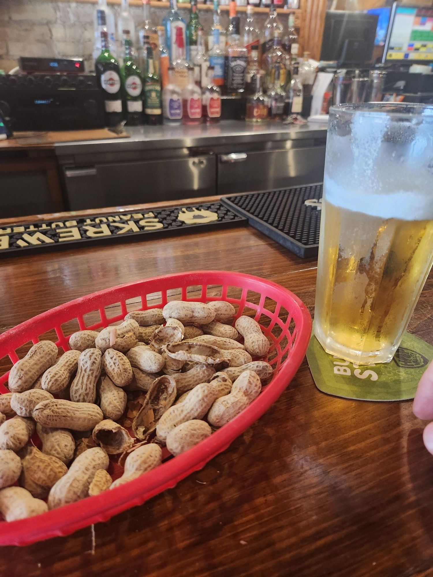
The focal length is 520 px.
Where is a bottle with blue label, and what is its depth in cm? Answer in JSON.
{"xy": [217, 59], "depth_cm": 199.9}
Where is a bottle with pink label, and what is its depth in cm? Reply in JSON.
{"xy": [211, 100], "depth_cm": 196.1}
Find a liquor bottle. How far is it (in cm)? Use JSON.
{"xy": [109, 82], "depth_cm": 179.1}
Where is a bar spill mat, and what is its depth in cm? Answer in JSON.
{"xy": [284, 215], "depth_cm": 110.7}
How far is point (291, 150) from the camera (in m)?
1.893
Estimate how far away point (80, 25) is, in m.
1.957
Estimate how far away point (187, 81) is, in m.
1.949
